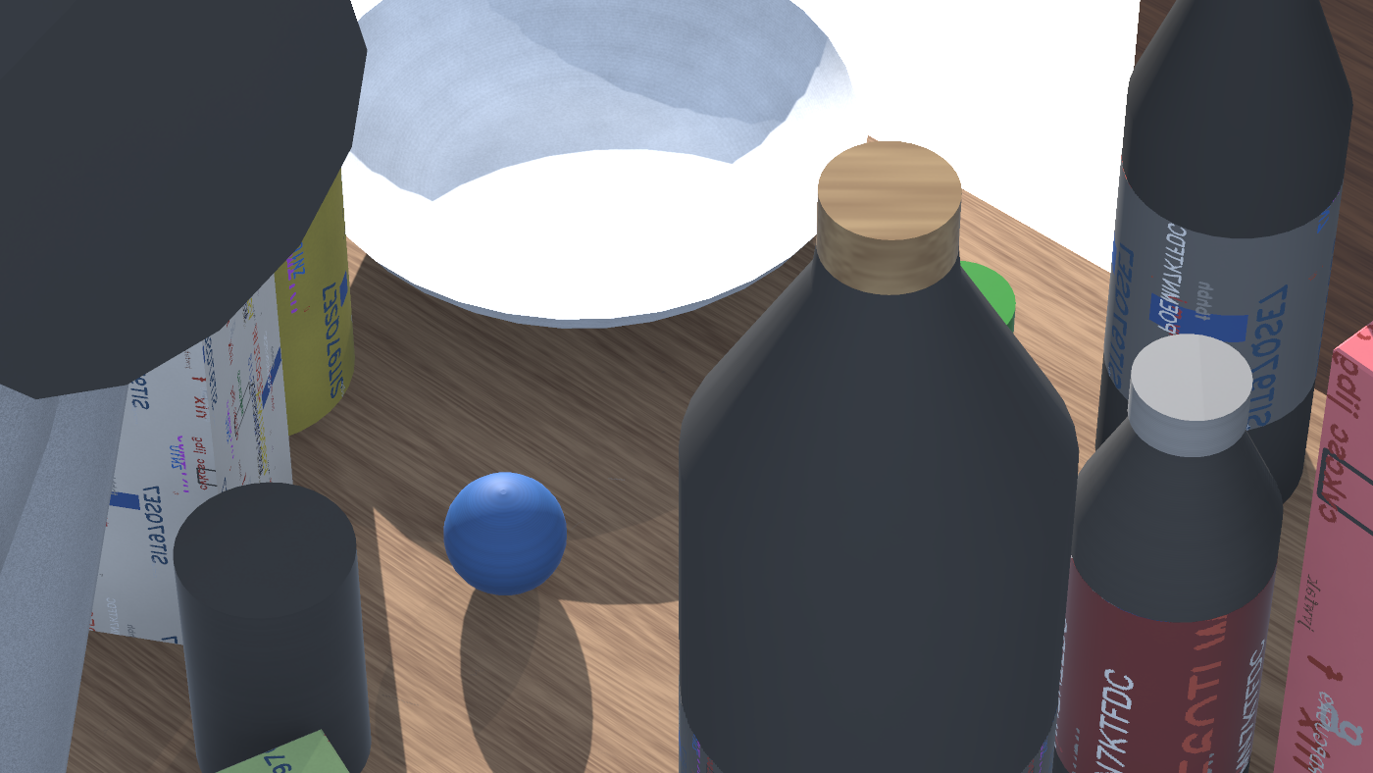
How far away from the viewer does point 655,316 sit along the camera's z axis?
4.400 ft

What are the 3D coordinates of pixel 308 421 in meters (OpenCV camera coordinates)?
(-0.109, 0.010, 1.343)

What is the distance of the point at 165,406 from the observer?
122.4 centimetres

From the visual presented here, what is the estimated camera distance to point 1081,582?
119.2cm

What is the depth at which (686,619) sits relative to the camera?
105.1 centimetres

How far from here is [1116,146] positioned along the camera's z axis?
106.65 inches

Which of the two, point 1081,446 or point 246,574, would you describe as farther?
point 1081,446

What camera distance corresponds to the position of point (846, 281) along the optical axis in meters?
0.973

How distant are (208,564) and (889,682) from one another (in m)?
0.257

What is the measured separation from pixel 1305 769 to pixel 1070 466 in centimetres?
23.4

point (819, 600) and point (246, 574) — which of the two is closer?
point (819, 600)

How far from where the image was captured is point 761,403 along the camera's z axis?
998 mm

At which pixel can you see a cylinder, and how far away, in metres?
[272,625], 1.200 metres

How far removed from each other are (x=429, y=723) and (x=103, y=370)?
0.482 m

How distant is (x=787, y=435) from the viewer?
99.3 centimetres

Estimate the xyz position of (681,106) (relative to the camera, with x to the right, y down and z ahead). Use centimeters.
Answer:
(-0.2, -8.6, 144.1)

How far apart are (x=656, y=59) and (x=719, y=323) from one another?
0.107 meters

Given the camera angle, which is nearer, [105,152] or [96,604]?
[105,152]
